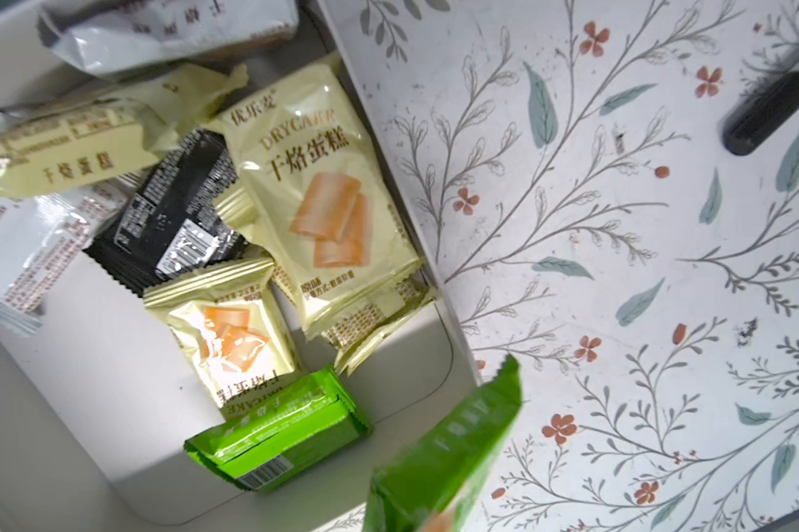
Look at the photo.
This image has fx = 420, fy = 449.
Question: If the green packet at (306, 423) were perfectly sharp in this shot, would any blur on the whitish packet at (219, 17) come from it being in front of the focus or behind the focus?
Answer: in front of the focus

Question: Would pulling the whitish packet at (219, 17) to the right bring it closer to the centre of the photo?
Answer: yes

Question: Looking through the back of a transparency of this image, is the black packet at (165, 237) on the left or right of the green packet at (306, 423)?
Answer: right

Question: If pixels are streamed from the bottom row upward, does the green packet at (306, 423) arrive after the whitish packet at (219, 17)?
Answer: no

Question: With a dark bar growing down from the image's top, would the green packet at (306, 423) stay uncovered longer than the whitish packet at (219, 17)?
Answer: yes

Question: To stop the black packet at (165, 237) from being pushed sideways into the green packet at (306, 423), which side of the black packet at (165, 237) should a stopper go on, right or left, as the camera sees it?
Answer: right

